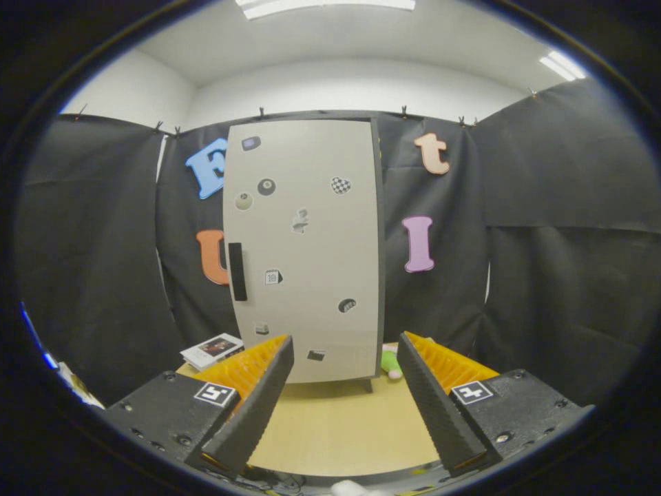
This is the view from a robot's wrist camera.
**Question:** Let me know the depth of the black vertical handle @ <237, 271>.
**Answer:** About 0.490 m

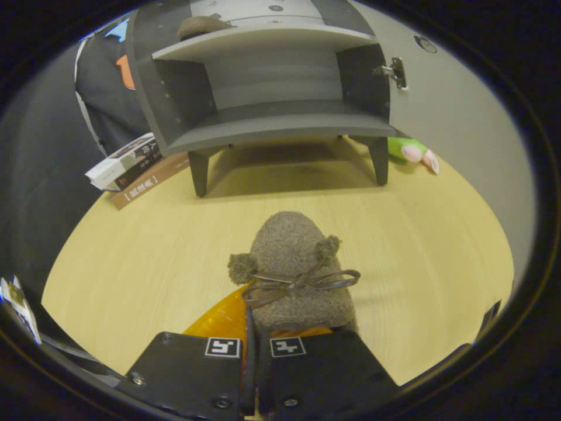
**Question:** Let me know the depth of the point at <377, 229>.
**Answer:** About 0.241 m

